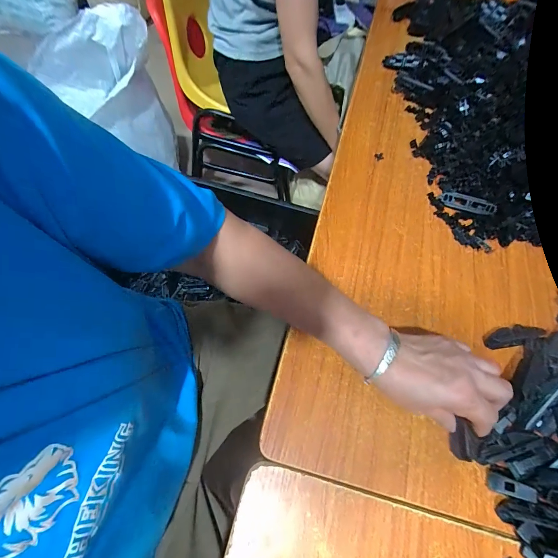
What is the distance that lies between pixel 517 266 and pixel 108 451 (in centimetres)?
53.8

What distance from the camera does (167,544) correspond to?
0.351 meters

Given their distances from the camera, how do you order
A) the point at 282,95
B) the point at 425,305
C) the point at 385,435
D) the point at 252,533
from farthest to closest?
1. the point at 282,95
2. the point at 425,305
3. the point at 385,435
4. the point at 252,533

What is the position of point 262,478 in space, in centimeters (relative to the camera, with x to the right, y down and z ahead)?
(-1.7, 20.4, 30.8)

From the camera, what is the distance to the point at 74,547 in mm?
187

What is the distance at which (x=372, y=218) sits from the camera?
0.455 m

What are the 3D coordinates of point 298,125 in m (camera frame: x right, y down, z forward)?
(0.050, -0.394, 0.772)

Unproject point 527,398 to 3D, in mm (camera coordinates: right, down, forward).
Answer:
(268, 129, 325)

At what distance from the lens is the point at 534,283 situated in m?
0.429

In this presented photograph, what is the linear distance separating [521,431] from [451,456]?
0.269 ft

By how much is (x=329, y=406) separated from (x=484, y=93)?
58.4 centimetres

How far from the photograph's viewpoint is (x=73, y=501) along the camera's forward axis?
0.624 feet

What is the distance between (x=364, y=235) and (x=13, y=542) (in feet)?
1.436

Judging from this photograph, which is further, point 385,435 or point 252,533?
point 385,435

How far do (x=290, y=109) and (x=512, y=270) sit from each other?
0.588 meters

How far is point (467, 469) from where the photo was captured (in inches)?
12.80

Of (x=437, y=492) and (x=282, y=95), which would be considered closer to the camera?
(x=437, y=492)

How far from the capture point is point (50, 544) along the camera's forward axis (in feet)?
0.578

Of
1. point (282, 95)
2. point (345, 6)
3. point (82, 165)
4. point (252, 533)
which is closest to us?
point (82, 165)

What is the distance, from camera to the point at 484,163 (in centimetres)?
46.5

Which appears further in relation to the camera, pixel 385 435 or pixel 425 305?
pixel 425 305

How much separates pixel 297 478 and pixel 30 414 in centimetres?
24.8

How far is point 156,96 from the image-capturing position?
2.696 feet
